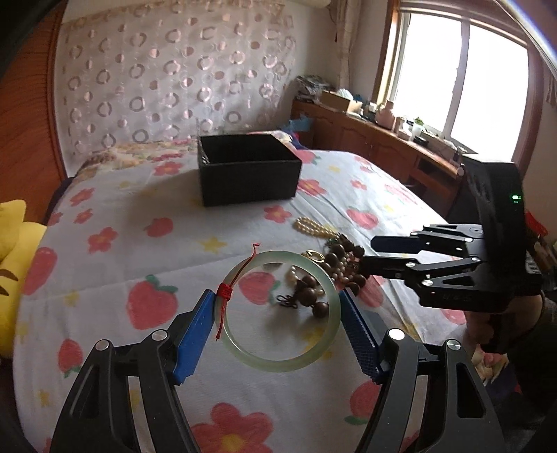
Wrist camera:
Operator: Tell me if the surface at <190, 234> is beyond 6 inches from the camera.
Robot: yes
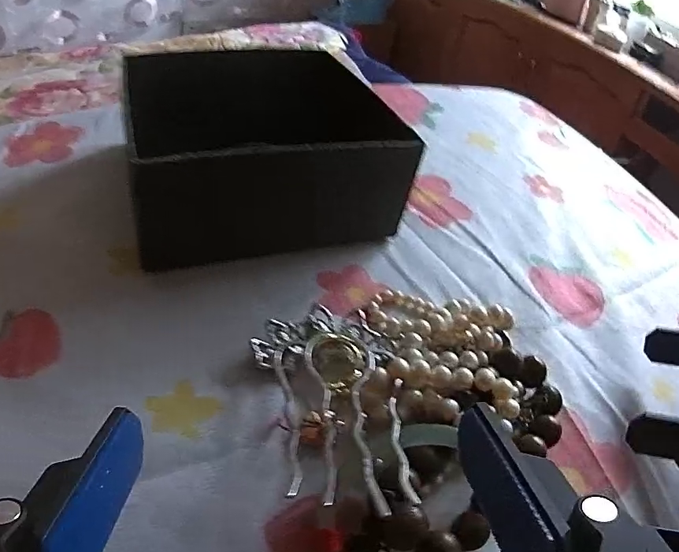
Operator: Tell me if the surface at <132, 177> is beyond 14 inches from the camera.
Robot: no
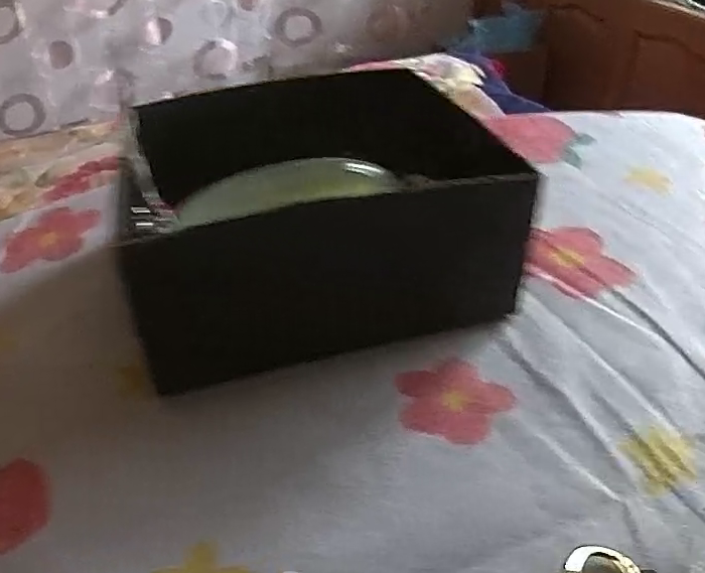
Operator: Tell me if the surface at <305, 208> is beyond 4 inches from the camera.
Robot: yes
